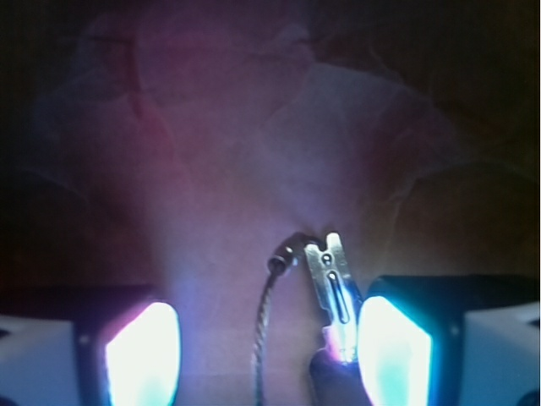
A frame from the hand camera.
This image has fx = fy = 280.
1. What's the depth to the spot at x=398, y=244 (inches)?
2.6 in
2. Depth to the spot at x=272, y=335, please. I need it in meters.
0.062 m
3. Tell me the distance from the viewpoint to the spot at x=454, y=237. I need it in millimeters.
69 mm
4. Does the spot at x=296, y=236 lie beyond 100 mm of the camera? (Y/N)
N
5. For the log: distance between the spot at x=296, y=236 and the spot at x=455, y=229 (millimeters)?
42 mm
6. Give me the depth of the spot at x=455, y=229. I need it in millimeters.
69 mm
